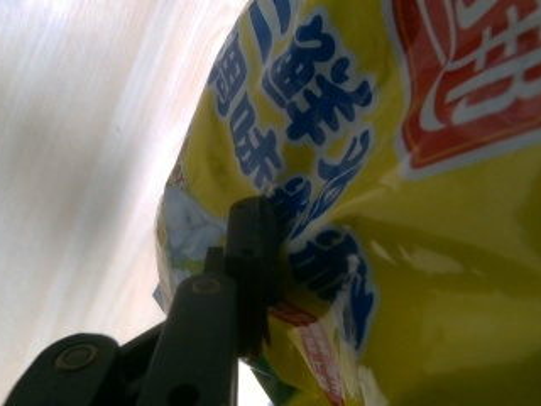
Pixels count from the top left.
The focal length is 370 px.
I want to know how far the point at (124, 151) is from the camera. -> around 22.6 centimetres
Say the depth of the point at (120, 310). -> around 25.8 centimetres
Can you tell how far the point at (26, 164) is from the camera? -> around 17.7 centimetres
